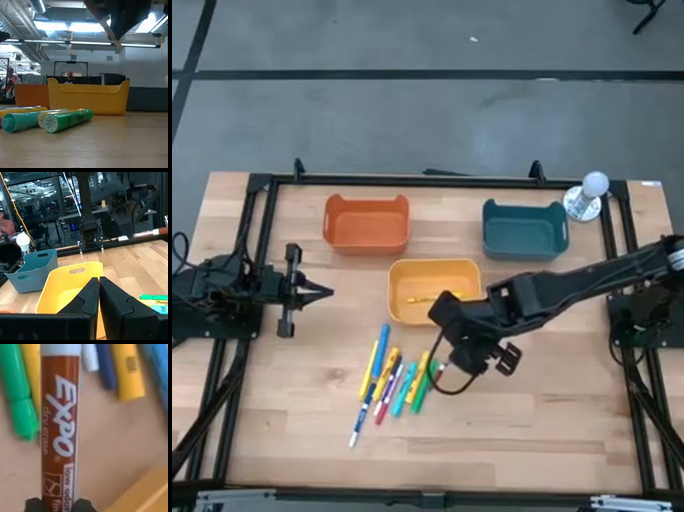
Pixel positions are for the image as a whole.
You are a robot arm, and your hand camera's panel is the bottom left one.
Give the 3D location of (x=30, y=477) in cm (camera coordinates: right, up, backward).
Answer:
(-4.0, -3.7, -26.0)

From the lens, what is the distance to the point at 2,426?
0.251m

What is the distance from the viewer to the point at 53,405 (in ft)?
0.311

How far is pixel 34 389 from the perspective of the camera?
24.8cm

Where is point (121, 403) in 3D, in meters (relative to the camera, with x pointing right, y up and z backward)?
(0.027, 0.019, -0.289)

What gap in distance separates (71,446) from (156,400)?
21.4cm

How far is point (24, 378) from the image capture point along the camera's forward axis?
24.5 centimetres

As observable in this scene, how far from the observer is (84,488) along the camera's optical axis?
275 millimetres

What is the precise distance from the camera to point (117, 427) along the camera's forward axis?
0.290m

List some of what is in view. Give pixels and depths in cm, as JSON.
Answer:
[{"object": "brown marker", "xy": [59, 428], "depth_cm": 9.6}]

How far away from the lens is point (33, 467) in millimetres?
262

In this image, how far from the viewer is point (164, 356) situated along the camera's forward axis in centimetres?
28.7

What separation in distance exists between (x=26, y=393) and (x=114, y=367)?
0.072 meters
